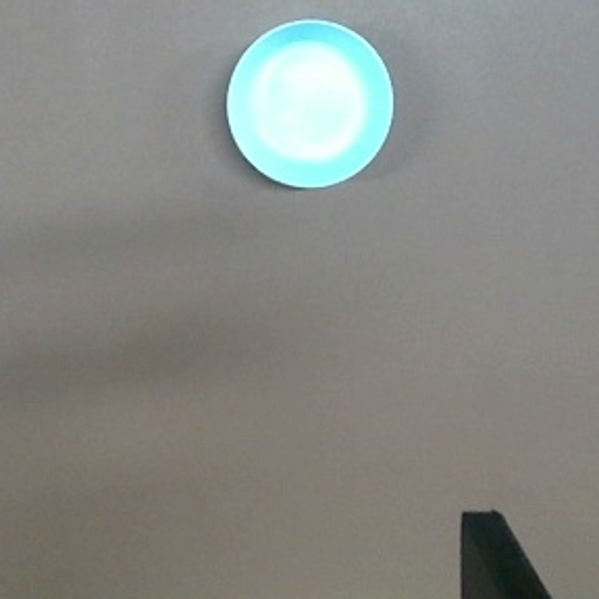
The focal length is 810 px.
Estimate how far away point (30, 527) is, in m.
0.69
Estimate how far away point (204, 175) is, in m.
0.63
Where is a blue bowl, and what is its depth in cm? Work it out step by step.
Pixel: (310, 100)
Edge pixels: (225, 105), (394, 105)
Size in the image = 394 - 225 = 169 px
Real size ≈ 12.5 cm
Distance from the camera = focal length · real size / size in the image = 810 · 12.5 / 169 = 59.9 cm
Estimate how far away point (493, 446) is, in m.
0.68
